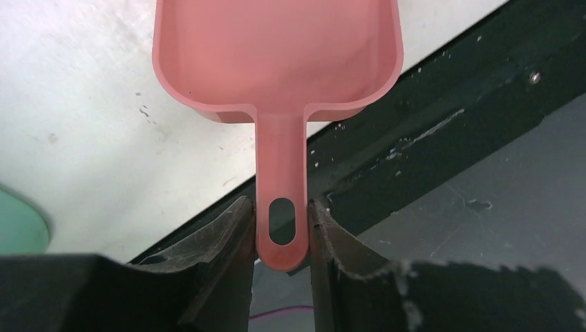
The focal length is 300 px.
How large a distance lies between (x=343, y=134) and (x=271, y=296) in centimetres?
22.9

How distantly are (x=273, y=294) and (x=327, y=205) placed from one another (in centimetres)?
14.6

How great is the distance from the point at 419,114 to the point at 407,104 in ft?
0.059

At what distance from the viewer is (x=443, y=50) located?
268 millimetres

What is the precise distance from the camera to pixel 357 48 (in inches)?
6.53

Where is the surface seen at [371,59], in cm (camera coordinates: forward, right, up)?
(16.5, 4.5, 6.1)

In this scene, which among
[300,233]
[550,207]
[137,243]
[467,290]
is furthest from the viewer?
[550,207]

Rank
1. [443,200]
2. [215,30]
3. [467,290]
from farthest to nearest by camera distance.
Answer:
1. [443,200]
2. [215,30]
3. [467,290]

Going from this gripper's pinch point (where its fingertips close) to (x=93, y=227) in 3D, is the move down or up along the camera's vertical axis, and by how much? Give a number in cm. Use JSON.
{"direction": "down", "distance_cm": 4.2}

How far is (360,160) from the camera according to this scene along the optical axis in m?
0.307

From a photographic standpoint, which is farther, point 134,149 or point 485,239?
point 485,239

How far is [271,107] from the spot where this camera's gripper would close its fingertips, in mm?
50

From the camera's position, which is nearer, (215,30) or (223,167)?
(215,30)

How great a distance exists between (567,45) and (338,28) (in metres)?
0.262

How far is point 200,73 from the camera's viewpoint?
0.165 meters

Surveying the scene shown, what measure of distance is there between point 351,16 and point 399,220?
25.5 centimetres

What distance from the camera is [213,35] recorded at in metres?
0.161

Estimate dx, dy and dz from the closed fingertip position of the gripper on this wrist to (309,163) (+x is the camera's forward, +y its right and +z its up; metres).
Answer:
(0.153, 0.024, 0.023)

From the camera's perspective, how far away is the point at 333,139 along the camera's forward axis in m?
0.293

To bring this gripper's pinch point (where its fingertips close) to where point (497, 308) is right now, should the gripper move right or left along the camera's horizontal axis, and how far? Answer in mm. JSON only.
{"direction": "right", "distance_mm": 26}

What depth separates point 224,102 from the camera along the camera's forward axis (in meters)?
0.167

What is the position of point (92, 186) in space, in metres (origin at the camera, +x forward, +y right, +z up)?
(0.283, -0.190, -0.016)

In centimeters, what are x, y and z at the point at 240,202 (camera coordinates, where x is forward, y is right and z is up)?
(13.1, -2.2, -1.4)

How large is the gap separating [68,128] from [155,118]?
74 mm

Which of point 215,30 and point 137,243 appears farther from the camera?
point 137,243

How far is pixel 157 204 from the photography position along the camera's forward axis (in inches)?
11.87

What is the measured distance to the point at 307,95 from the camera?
0.169m
